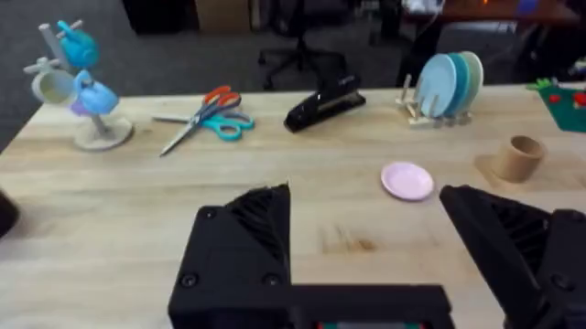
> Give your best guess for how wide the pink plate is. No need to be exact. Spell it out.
eighty-two millimetres
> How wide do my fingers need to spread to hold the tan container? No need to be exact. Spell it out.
sixty-two millimetres
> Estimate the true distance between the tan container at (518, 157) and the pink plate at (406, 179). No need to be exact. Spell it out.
one hundred sixty-six millimetres
